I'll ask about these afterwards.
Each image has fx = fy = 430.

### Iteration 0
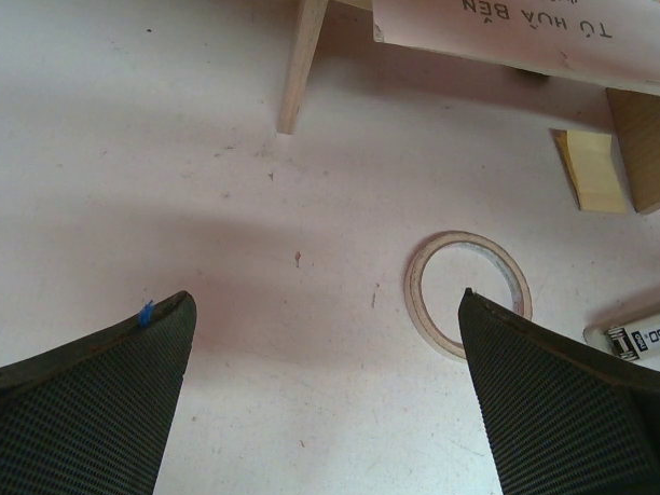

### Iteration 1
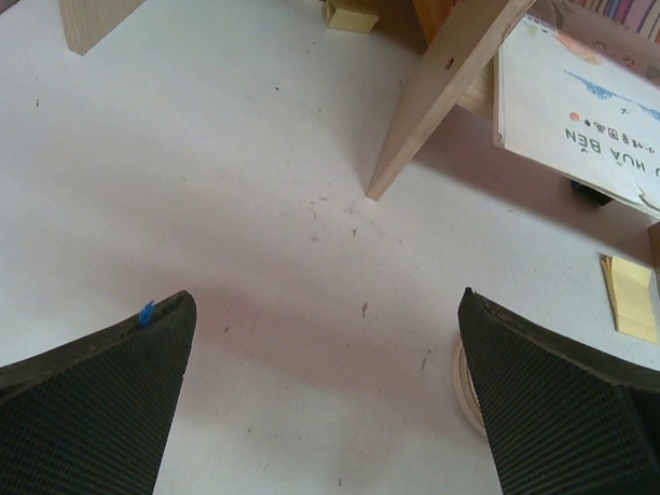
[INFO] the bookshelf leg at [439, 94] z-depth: 26 centimetres
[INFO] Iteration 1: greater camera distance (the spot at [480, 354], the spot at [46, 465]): the spot at [480, 354]
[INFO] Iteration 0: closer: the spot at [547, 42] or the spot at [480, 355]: the spot at [480, 355]
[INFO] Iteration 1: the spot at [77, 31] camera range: 30 centimetres
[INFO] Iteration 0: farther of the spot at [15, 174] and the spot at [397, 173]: the spot at [397, 173]
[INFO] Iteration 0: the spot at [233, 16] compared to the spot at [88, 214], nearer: the spot at [88, 214]
